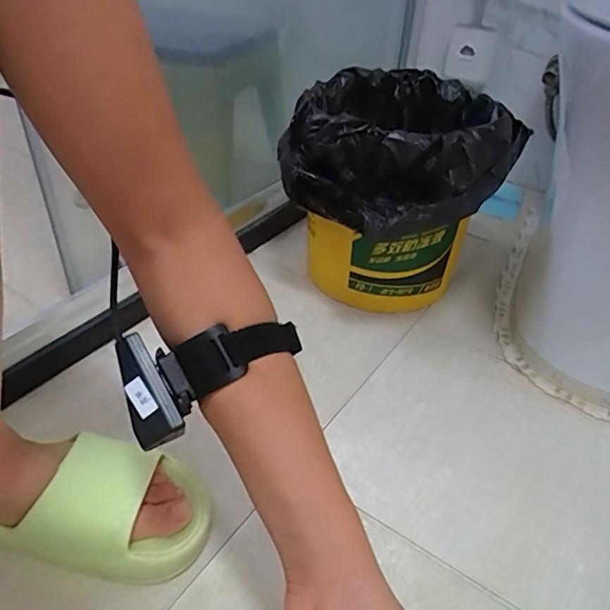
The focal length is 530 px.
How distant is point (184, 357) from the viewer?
32.9cm

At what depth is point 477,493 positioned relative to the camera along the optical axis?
0.527 m

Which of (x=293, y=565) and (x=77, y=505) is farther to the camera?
(x=77, y=505)

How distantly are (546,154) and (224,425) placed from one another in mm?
928

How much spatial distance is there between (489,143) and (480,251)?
1.038ft

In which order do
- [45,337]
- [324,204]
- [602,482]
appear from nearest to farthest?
[602,482]
[324,204]
[45,337]

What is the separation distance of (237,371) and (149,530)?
0.221 metres

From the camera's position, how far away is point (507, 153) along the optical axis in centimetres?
62.6

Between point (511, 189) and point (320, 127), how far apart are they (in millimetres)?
587

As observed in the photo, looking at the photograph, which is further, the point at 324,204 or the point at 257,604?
the point at 324,204

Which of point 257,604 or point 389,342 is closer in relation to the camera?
point 257,604

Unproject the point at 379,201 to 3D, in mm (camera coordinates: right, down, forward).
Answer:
(84, -117, 594)

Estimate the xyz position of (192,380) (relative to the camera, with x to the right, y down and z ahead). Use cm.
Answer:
(-7.0, 4.7, 32.9)

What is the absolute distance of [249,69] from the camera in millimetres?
1169

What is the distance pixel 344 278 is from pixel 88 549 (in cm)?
45.0

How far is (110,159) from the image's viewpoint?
0.276m

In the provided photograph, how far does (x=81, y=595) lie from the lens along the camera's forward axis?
0.438 metres

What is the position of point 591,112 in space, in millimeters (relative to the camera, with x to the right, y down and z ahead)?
(325, -219, 596)

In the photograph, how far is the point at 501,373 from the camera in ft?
2.175

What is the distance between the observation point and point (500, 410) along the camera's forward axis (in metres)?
0.620

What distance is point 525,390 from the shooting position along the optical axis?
0.643 m

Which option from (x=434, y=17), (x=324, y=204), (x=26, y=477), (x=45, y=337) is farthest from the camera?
(x=434, y=17)

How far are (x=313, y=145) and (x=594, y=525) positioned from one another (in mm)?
491
